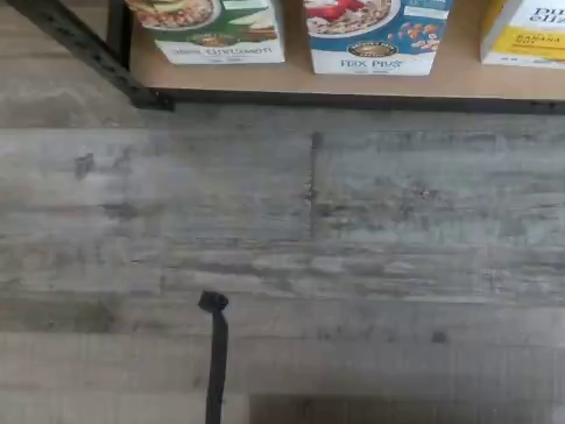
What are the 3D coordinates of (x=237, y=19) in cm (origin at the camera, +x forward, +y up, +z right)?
(65.1, 17.5, -4.1)

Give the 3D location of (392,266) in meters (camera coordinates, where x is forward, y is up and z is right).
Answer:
(0.824, -0.064, 0.130)

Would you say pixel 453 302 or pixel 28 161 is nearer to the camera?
pixel 453 302

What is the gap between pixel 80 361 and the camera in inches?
33.84

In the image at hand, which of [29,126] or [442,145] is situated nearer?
[442,145]

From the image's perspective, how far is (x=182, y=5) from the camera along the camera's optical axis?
0.625 meters

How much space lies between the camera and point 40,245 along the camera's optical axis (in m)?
0.877

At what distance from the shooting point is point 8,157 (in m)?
0.891

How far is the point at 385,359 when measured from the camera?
0.817m

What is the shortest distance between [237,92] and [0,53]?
321 mm

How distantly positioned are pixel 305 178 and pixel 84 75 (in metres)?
0.302

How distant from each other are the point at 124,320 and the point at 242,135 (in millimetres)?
265

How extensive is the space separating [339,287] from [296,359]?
10.0cm

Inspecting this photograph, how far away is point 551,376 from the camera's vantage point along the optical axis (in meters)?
0.793

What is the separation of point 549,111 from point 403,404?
1.244 feet

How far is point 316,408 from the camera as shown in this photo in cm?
82.2

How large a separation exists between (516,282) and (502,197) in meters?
0.101

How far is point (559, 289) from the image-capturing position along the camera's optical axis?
31.49 inches

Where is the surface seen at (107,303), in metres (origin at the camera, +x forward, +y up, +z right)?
(0.862, -0.110, -0.210)

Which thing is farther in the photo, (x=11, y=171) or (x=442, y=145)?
(x=11, y=171)

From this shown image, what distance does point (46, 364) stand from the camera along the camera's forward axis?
2.834 feet
